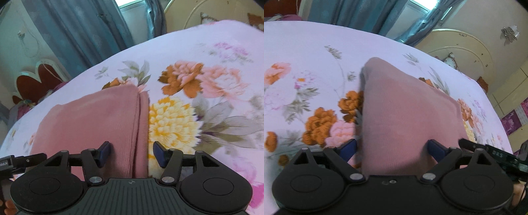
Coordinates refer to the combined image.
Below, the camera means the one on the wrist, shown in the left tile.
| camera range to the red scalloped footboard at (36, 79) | 129.7 centimetres |
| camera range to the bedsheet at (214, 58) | 20.9 centimetres |
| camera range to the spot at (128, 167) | 11.9 centimetres |
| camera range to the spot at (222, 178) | 4.6 centimetres |
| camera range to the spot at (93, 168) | 6.6 centimetres |
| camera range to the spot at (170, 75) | 23.2 centimetres |
